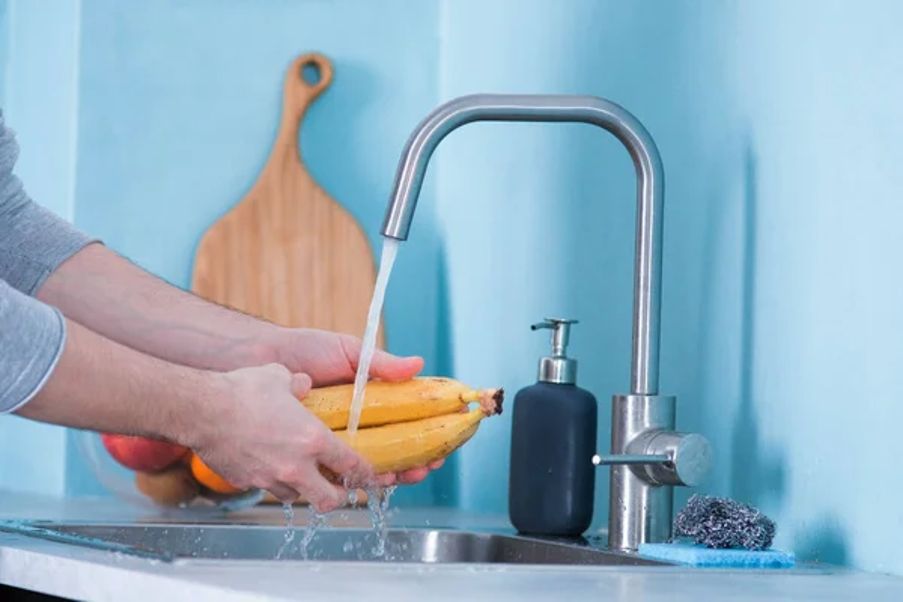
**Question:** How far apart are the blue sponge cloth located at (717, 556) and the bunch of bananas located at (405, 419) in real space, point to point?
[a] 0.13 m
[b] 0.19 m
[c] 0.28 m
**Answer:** c

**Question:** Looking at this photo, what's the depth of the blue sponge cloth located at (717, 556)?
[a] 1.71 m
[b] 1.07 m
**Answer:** a

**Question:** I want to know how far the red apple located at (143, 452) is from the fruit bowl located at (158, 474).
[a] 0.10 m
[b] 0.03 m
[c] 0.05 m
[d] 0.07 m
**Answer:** b

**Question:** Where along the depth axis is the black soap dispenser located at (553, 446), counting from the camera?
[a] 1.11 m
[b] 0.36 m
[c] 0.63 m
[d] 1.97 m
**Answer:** d

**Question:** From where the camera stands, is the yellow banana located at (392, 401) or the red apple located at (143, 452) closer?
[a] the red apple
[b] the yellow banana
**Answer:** b

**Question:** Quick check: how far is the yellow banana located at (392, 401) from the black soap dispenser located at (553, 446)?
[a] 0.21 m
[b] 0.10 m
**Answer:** a

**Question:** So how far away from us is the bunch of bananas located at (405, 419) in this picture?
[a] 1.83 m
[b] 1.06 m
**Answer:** a

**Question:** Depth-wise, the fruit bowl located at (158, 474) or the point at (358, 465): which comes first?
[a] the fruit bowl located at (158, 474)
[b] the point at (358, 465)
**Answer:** b

